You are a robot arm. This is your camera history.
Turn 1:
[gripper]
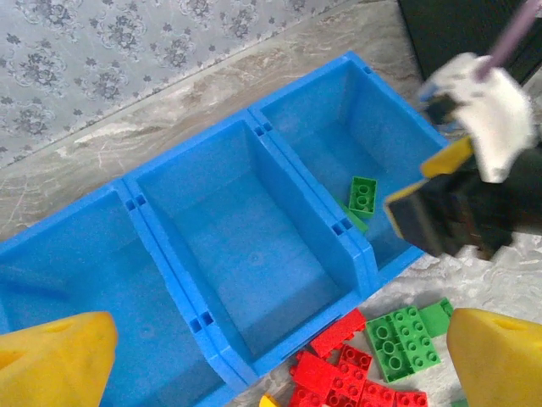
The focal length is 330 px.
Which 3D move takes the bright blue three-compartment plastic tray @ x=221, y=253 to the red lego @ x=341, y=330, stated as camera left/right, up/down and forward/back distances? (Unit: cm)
13.9 centimeters to the right; 7.3 centimeters down; 6.4 centimeters back

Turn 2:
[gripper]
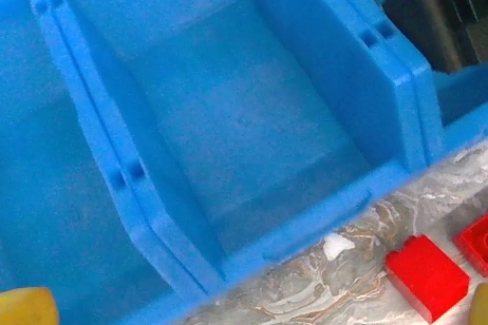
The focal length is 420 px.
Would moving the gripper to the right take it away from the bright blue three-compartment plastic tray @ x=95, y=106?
yes

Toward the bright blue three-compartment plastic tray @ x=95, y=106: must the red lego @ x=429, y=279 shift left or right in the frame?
left

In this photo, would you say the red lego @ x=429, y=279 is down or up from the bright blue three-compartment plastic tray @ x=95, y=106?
down

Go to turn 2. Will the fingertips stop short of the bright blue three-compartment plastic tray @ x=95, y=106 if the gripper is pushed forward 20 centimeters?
no

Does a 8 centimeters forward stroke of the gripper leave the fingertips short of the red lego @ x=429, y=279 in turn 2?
yes

